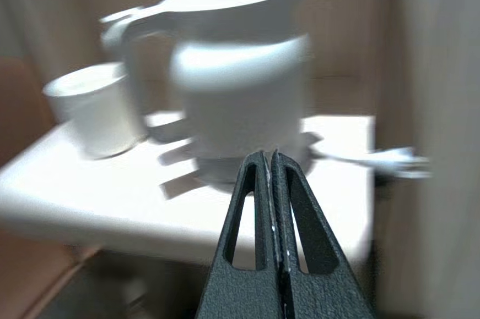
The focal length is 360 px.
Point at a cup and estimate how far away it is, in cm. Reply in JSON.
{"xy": [95, 111], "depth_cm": 44.6}
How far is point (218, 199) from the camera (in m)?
0.381
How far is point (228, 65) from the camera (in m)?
0.300
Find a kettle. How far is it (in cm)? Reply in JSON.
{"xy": [235, 69], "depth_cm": 30.1}
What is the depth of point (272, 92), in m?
0.318
